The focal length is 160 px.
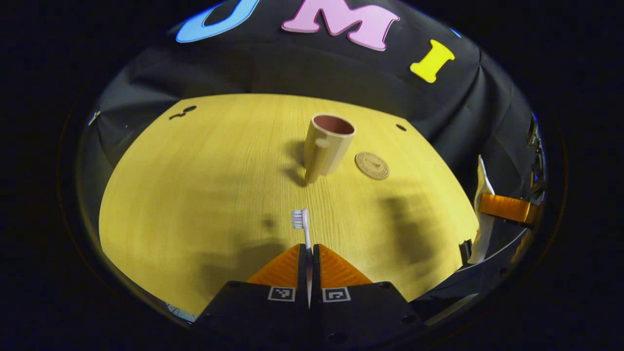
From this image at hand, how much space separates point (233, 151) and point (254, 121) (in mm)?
133

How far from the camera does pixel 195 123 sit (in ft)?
1.038

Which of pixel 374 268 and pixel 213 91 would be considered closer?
pixel 374 268

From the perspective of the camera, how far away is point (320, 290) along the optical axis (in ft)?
0.231

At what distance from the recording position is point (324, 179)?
283 mm

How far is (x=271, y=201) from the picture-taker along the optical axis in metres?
0.232

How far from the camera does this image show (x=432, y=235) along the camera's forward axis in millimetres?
249

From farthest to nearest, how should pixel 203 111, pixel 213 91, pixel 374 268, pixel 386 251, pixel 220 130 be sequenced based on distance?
pixel 213 91 → pixel 203 111 → pixel 220 130 → pixel 386 251 → pixel 374 268

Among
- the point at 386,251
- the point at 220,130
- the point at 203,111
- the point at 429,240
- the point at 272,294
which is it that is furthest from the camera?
the point at 203,111

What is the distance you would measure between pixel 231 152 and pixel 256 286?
28.2 cm

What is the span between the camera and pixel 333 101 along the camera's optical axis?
555 mm

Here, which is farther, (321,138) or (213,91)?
(213,91)

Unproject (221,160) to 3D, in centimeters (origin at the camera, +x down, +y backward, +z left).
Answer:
(-4.2, -25.9, 17.3)

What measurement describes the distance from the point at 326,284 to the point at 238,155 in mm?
282

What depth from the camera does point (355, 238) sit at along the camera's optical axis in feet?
0.721

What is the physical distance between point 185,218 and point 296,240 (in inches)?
6.97

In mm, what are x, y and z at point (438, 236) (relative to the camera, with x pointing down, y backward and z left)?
(146, -248, -288)

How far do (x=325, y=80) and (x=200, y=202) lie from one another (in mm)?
565

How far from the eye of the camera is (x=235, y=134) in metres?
0.313

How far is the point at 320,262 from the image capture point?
10.7 centimetres

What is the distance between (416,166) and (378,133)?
0.573ft

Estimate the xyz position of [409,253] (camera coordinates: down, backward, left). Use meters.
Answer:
(0.151, -0.213, -0.176)

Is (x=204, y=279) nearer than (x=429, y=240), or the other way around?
(x=204, y=279)
